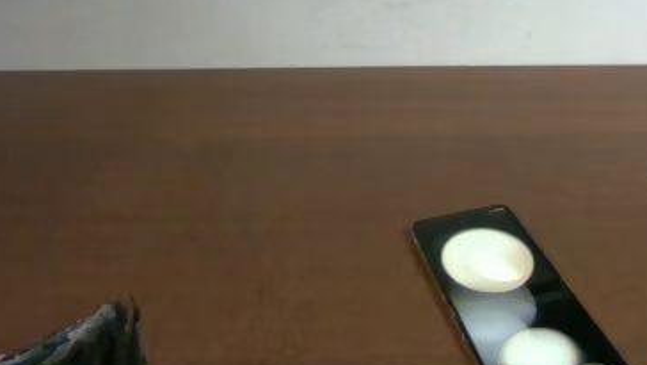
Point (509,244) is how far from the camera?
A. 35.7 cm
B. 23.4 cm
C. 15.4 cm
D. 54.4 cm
A
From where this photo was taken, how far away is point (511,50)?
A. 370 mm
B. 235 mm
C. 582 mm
C
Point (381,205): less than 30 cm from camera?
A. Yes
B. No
B
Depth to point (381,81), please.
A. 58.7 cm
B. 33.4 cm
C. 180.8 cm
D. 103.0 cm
A
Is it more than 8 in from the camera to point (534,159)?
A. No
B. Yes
B
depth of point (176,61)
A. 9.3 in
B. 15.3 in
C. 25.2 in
C
